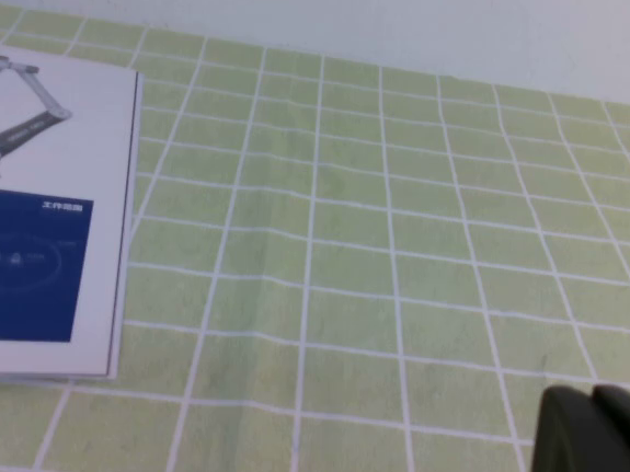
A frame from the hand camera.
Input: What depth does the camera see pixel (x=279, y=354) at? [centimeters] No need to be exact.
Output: 31 centimeters
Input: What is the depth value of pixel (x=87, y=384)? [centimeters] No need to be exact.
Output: 28 centimeters
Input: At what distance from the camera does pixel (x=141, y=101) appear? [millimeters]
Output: 465 millimeters
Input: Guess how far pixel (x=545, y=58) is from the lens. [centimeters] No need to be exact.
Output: 56 centimeters
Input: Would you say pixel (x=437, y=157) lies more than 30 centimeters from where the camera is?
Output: yes
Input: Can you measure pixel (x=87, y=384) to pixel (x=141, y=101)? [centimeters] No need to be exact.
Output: 25 centimeters
